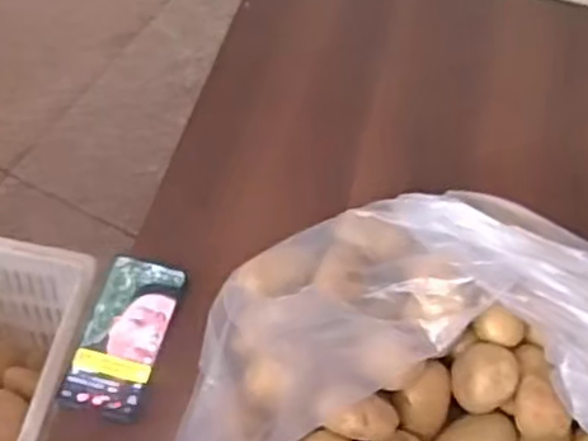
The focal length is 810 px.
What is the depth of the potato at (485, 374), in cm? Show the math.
Edges: (482, 342), (482, 414)
Physical span across the line of sight: about 6.0 cm
Span in the image = 414 - 342 = 72 px
Distance from the camera = focal length * physical span / span in the image = 810 * 6.0 / 72 = 67.5 cm
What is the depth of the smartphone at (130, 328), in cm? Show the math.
Edges: (153, 262), (95, 412)
Physical span across the line of sight: about 14.7 cm
Span in the image = sqrt((153 - 95)^2 + (412 - 262)^2) = 161 px
Distance from the camera = focal length * physical span / span in the image = 810 * 14.7 / 161 = 74.0 cm
